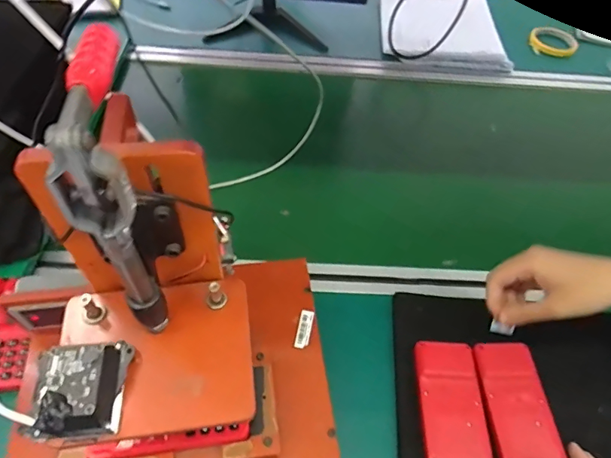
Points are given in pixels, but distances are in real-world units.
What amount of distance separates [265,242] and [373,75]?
0.386 m

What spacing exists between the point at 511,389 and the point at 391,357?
123 millimetres

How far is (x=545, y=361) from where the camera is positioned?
475 mm

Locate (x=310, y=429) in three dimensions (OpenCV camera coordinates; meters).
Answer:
(0.004, 0.176, 0.391)

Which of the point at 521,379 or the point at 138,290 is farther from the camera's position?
the point at 521,379

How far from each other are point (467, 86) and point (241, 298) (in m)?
0.678

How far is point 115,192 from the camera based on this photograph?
21.4 cm

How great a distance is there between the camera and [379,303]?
20.93 inches

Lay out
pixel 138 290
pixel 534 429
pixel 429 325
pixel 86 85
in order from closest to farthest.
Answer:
1. pixel 86 85
2. pixel 138 290
3. pixel 534 429
4. pixel 429 325

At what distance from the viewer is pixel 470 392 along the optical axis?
45.2cm

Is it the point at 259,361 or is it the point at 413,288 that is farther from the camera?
the point at 413,288

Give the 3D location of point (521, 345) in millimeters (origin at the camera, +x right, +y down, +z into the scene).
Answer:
(235, 127, 484)

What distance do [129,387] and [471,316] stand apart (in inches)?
14.81

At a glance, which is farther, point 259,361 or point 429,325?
point 429,325

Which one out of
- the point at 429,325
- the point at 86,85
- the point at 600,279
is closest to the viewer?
the point at 86,85

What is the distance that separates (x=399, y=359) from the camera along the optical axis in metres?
0.486

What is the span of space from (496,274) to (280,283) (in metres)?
0.216

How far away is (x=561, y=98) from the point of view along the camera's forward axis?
80.7 cm

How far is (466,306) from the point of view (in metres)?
0.524

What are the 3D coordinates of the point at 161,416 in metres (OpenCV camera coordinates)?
(-0.097, 0.126, 0.300)

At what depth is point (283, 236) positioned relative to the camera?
707 mm

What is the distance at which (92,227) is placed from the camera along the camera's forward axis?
230mm

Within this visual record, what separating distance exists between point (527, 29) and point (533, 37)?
41 millimetres
